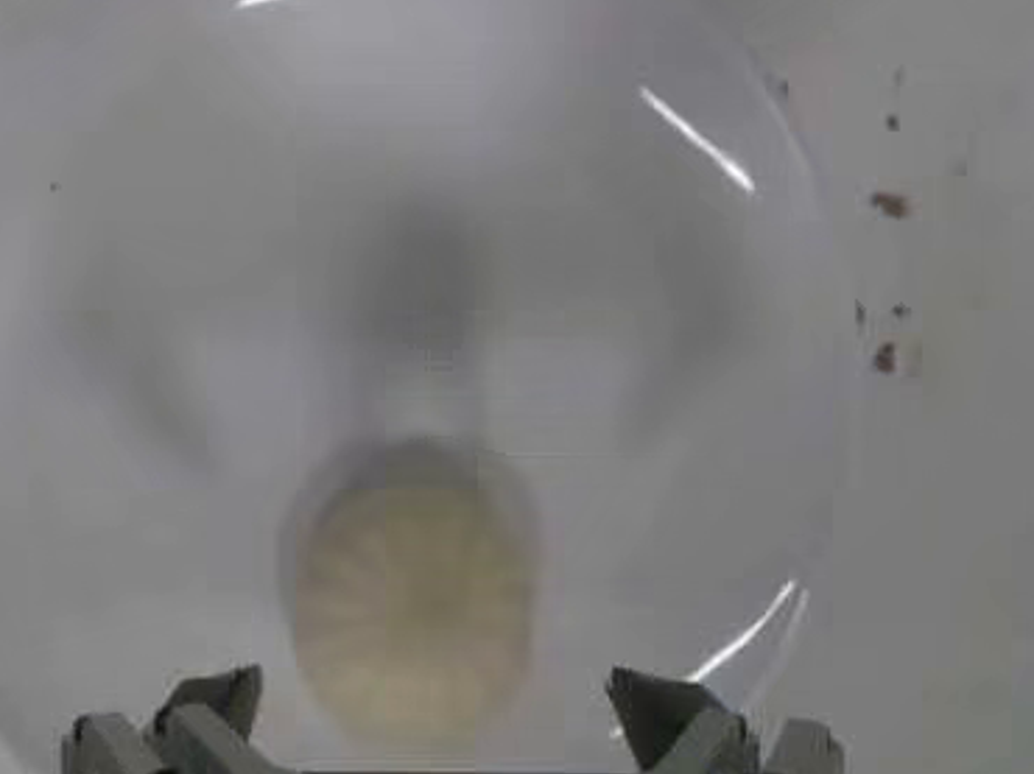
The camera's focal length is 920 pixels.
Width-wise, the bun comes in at 7.9 centimeters.
